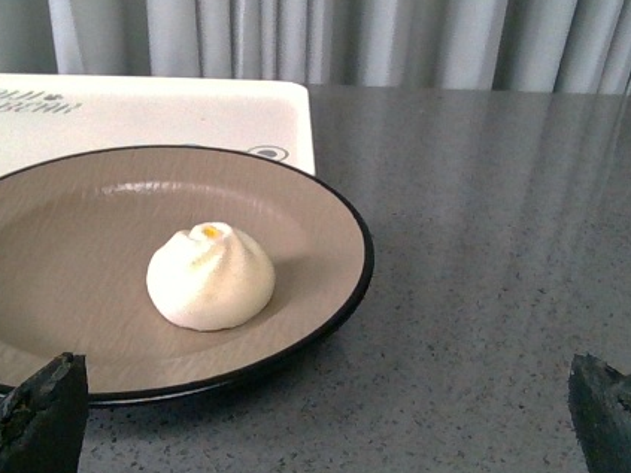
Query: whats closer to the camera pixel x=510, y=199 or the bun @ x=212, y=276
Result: The bun @ x=212, y=276.
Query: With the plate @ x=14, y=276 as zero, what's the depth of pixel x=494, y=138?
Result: Just about 29.2 centimetres.
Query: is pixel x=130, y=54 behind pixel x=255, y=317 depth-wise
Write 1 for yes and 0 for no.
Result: 1
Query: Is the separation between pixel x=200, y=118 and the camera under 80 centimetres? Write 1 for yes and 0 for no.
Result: 1
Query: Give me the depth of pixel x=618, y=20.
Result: I'd say 68.3 centimetres.
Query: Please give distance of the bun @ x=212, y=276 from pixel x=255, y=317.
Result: ~3.0 centimetres
